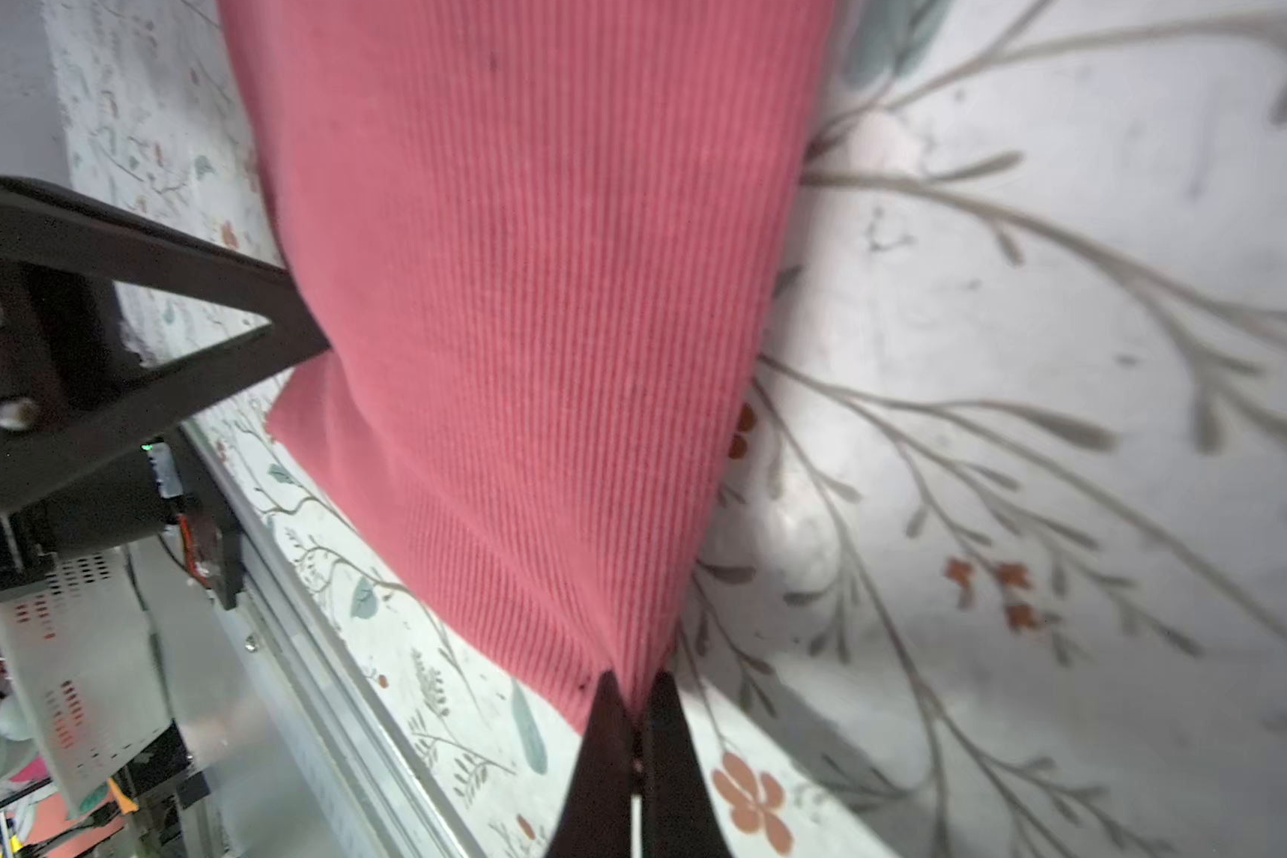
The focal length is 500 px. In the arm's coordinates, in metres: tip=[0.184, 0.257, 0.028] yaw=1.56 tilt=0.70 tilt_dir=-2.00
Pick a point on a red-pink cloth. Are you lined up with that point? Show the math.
Red-pink cloth: pixel (531, 147)
Spot straight below the gripper: (678, 656)
Gap right in the image: about -0.012 m
Gap up in the image: about 0.090 m
Image right, in the arm's axes = (cos(yaw), sin(yaw)) = (cos(1.56), sin(1.56)) = (0.011, 1.000)
Image up, in the arm's axes = (-sin(yaw), cos(yaw)) = (-1.000, 0.011)
Move = gap right * image right + gap up * image up = -0.012 * (0.011, 1.000) + 0.090 * (-1.000, 0.011) = (-0.090, -0.011) m
Goal = tip + move = (0.184, 0.257) + (-0.090, -0.011) = (0.094, 0.246) m
Length of the move = sqrt((-0.090)^2 + (-0.011)^2) = 0.091 m
Lined up (within 0.02 m)? 0.091 >= 0.02, so no
